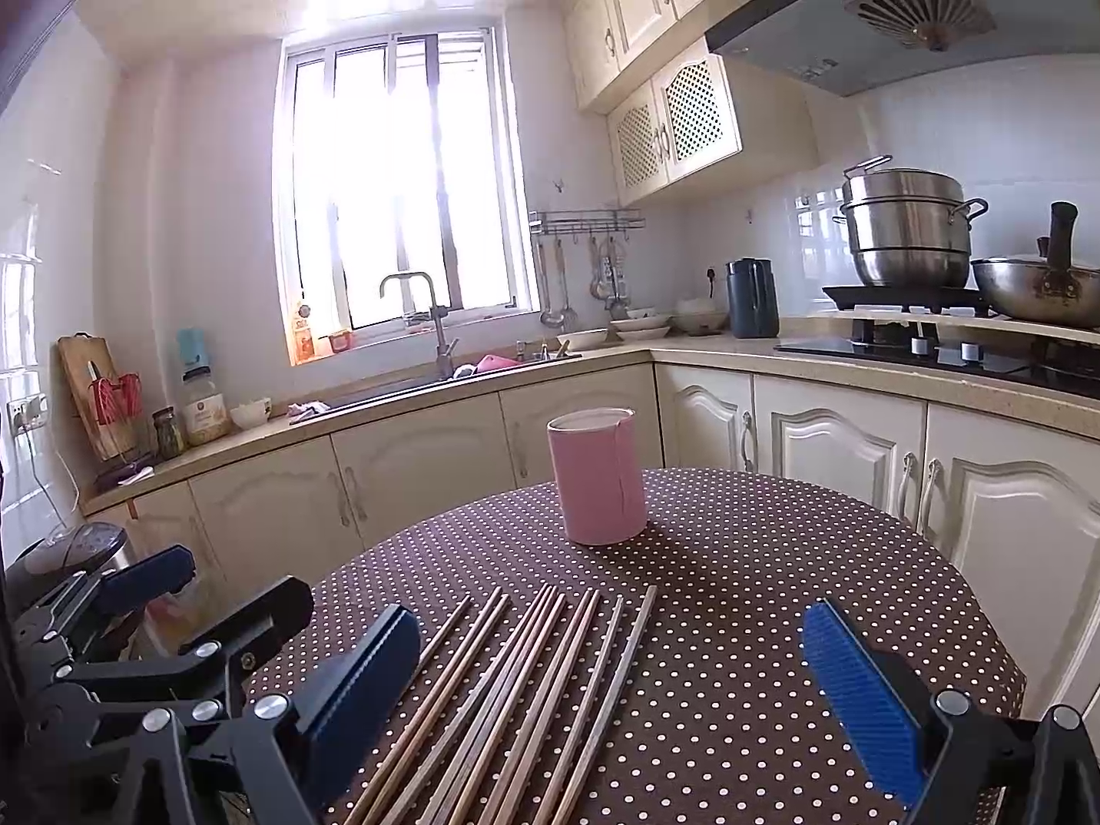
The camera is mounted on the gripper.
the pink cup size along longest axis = 135 millimetres
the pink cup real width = 78 millimetres
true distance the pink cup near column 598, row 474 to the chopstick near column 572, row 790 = 275 millimetres
